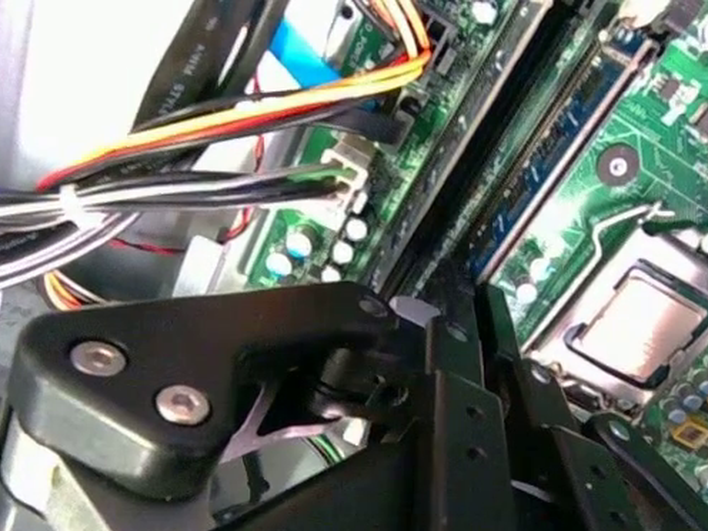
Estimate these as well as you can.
1. Report the depth value at the CPU socket. Report lengths in mm. No need to be exact. Answer in a sentence.
The camera is 183 mm from the CPU socket.
2. Width across the CPU socket, please. Report lengths in mm. No need to be exact. Tell me briefly.
Close to 55 mm.
